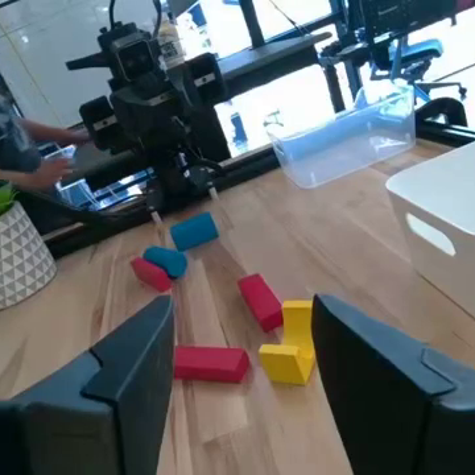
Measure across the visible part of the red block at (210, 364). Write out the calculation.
Real size: about 2.5 cm
Edges: (210, 380), (212, 348)
Size in pixels = sqrt((212 - 210)^2 + (380 - 348)^2) = 32 px
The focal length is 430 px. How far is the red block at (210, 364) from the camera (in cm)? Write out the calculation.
Distance from the camera = focal length * real size / size in pixels = 430 * 2.5 / 32 = 33.6 cm
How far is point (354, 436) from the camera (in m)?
0.083
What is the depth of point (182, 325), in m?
0.430
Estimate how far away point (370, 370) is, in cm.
7.5
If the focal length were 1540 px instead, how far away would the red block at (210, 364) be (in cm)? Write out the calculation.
Distance from the camera = focal length * real size / size in pixels = 1540 * 2.5 / 32 = 120.3 cm
